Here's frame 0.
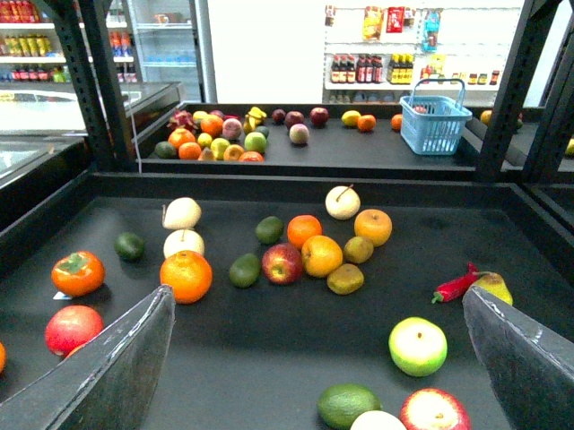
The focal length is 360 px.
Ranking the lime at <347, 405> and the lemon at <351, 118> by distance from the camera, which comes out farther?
the lemon
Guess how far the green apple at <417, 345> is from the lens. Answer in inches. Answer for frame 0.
21 in
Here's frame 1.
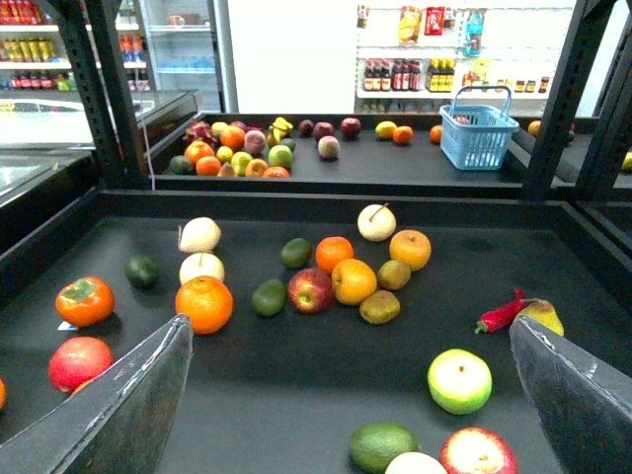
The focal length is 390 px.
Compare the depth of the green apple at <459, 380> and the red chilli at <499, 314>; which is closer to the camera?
the green apple
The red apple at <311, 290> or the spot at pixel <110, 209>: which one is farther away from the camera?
the spot at pixel <110, 209>
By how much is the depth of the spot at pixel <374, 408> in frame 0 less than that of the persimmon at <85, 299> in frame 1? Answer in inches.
8 in
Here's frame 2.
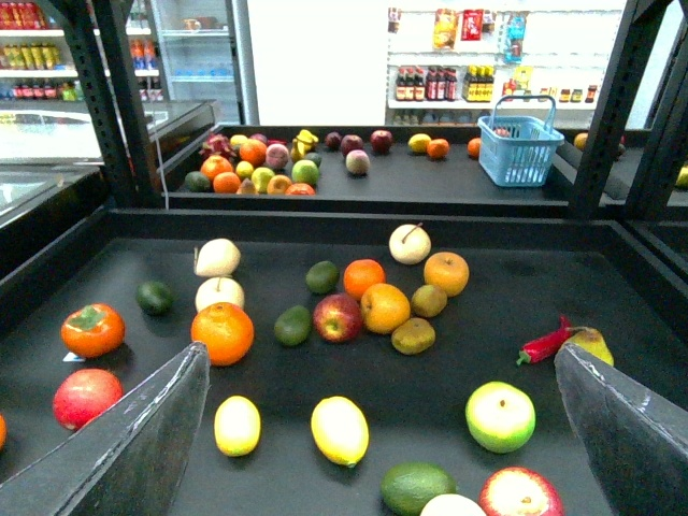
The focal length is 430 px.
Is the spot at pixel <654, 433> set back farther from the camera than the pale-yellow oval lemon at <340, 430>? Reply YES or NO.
NO
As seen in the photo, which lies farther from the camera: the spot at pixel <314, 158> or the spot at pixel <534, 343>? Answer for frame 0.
the spot at pixel <314, 158>
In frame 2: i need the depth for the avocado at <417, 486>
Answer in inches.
18 in
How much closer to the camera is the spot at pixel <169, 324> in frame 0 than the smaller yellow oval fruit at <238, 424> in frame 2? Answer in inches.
17 in
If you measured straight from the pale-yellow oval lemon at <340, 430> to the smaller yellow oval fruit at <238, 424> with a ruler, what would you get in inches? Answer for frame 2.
5 in
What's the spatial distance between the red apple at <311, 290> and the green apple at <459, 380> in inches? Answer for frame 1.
11 in
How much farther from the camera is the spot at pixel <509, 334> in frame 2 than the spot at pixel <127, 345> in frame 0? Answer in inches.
26 in
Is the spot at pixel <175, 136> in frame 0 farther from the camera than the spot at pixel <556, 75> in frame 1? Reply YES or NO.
YES
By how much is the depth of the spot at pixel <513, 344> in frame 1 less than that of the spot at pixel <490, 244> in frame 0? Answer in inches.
29 in
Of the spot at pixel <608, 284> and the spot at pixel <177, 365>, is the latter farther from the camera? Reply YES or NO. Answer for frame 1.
NO
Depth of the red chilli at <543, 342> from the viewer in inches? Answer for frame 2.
27 in
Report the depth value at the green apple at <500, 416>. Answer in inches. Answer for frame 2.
21 in
